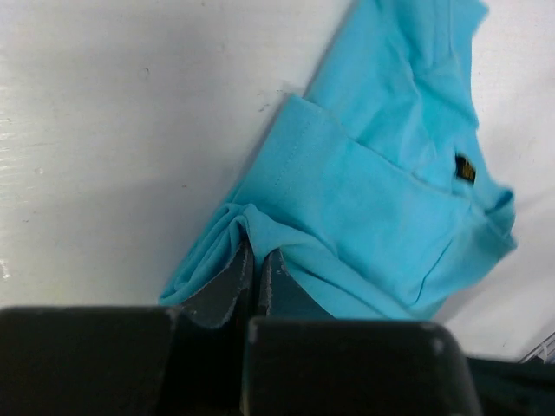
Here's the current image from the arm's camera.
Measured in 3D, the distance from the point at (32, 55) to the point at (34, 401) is 11.2cm.
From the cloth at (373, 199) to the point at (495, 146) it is 14.1cm.
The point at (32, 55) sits 10.3cm from the camera.
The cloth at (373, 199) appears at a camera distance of 19.5cm.
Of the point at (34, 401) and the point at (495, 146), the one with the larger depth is the point at (495, 146).
